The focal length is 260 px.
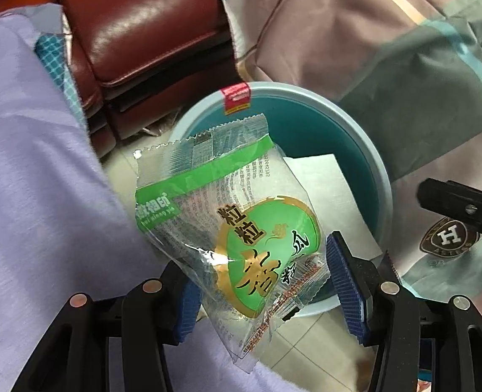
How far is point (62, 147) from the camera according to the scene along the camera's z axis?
0.171 m

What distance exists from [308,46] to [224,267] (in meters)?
0.272

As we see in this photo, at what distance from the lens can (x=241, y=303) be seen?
0.090 metres

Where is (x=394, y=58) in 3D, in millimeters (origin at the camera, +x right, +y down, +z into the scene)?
(153, -138, 199)

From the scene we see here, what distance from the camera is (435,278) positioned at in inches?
10.99

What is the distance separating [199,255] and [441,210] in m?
0.134

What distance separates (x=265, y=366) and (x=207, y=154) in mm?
187

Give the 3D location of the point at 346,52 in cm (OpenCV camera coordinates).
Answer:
(11.0, -15.1, 22.8)

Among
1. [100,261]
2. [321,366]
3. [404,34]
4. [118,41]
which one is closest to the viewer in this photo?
[100,261]

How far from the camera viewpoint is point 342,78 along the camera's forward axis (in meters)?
0.245

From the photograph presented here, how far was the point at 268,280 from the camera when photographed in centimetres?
9.0

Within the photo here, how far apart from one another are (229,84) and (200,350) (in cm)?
58.8

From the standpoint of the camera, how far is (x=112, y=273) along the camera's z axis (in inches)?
5.58

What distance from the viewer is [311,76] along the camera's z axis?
27.2cm

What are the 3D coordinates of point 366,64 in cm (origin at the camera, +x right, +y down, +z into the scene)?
(12.5, -13.2, 21.5)

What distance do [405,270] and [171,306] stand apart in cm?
31.4

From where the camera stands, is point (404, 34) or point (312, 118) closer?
point (404, 34)

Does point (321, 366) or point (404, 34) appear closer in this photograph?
point (404, 34)

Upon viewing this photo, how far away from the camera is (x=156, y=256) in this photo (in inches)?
7.66

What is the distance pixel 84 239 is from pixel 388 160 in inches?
11.99

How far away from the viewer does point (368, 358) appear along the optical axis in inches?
23.20

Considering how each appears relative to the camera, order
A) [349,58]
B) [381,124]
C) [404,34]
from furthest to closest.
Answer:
[381,124] > [349,58] > [404,34]

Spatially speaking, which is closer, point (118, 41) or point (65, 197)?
point (65, 197)
